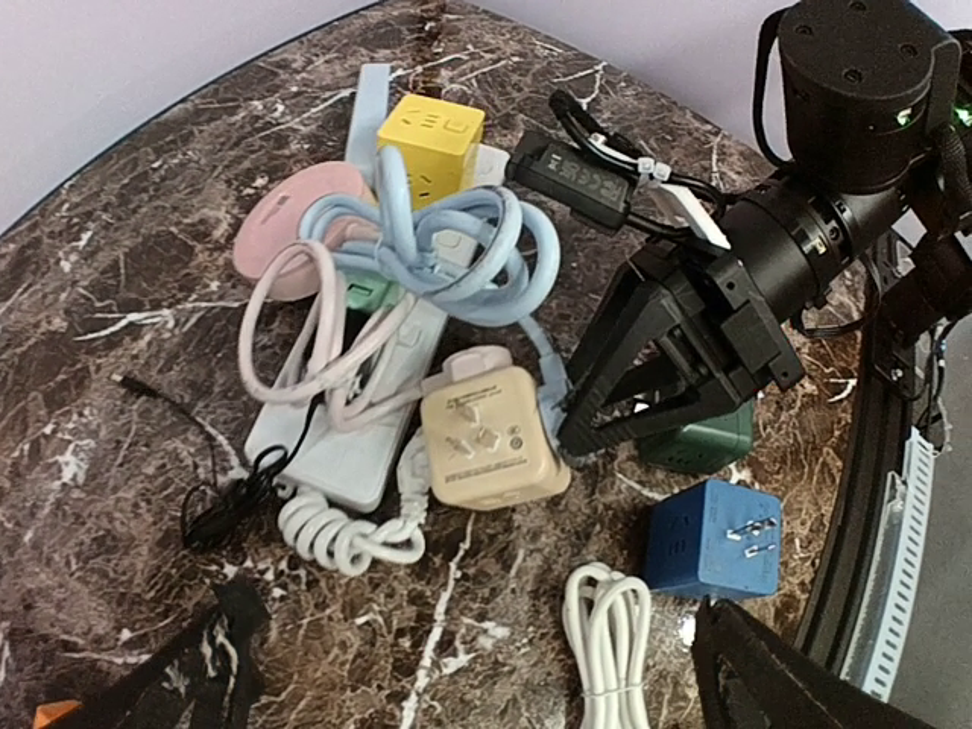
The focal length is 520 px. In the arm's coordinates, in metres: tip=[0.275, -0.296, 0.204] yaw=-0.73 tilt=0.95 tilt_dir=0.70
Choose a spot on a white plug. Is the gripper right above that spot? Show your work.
White plug: pixel (494, 459)
Spot straight below the gripper: (418, 638)
Error right in the picture ≈ 0.027 m
Error up in the picture ≈ 0.079 m
Picture right, in the arm's axes = (cos(yaw), sin(yaw)) = (cos(-0.73), sin(-0.73)) = (0.745, -0.667)
Picture up, in the arm's axes = (-sin(yaw), cos(yaw)) = (0.667, 0.745)
Move = error right · picture right + error up · picture up = 0.027 · (0.745, -0.667) + 0.079 · (0.667, 0.745) = (0.073, 0.041) m
New position = tip + move = (0.275, -0.296) + (0.073, 0.041) = (0.348, -0.255) m
Length of the move = √(0.073² + 0.041²) = 0.084 m
Lined up (within 0.02 m)? 0.084 ≥ 0.02, so no
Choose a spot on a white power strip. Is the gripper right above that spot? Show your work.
White power strip: pixel (345, 467)
Spot straight below the gripper: (418, 638)
Error right in the picture ≈ -0.042 m
Error up in the picture ≈ 0.084 m
Picture right, in the arm's axes = (cos(yaw), sin(yaw)) = (cos(-0.73), sin(-0.73)) = (0.745, -0.667)
Picture up, in the arm's axes = (-sin(yaw), cos(yaw)) = (0.667, 0.745)
Move = error right · picture right + error up · picture up = -0.042 · (0.745, -0.667) + 0.084 · (0.667, 0.745) = (0.025, 0.091) m
New position = tip + move = (0.275, -0.296) + (0.025, 0.091) = (0.300, -0.205) m
Length of the move = √(0.025² + 0.091²) = 0.094 m
Lined up (within 0.02 m)? 0.094 ≥ 0.02, so no
